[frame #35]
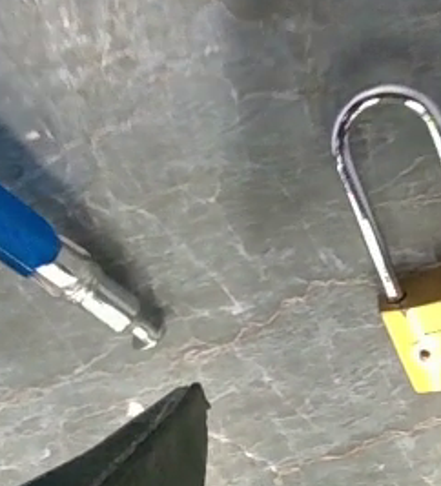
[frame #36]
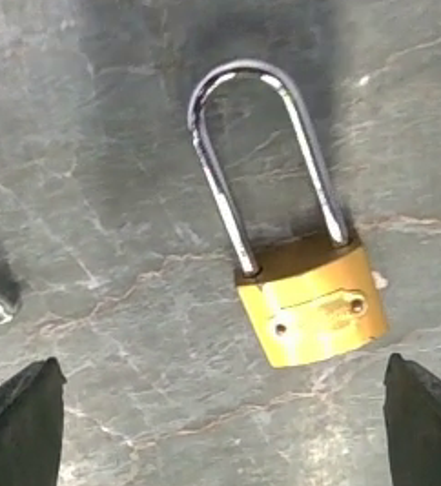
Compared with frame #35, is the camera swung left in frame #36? No
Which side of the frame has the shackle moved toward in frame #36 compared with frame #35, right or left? Left
